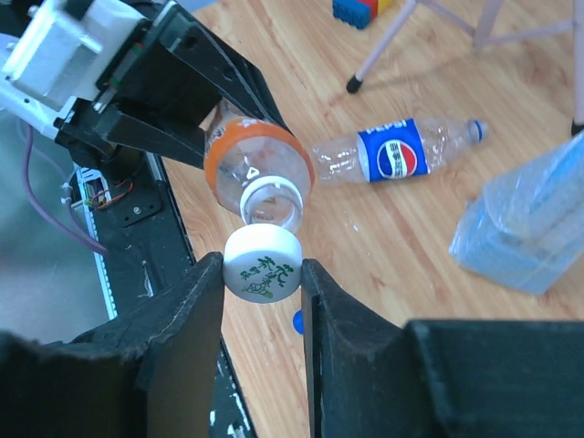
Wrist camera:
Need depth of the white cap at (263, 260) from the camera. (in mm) about 137 millimeters
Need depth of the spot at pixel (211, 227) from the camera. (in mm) about 546 millimeters
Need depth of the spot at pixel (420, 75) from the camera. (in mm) about 591 millimeters
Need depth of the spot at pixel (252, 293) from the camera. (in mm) about 143 millimeters
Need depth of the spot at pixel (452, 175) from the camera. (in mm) about 523 millimeters
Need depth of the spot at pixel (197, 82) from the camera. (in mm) about 265 millimeters
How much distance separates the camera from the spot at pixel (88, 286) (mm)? about 537 millimeters
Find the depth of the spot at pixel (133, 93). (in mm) about 234 millimeters
